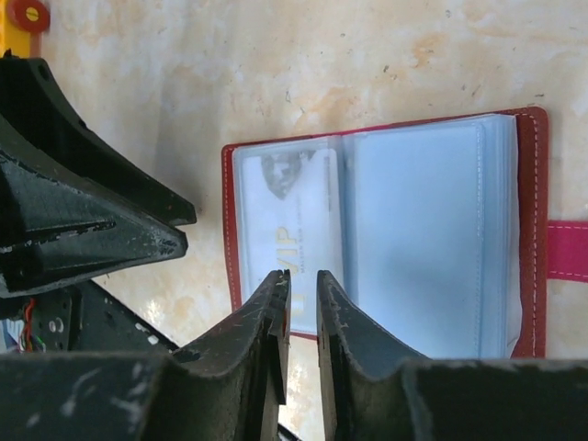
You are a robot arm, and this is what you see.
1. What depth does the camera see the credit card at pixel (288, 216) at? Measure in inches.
~7.8 inches
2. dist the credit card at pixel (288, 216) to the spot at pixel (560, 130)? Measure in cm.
~11.9 centimetres
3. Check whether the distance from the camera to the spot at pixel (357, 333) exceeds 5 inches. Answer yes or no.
no
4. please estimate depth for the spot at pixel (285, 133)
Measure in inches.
~8.2 inches
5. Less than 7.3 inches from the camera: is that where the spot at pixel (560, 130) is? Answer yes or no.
yes
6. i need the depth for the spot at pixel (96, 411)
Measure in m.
~0.031 metres
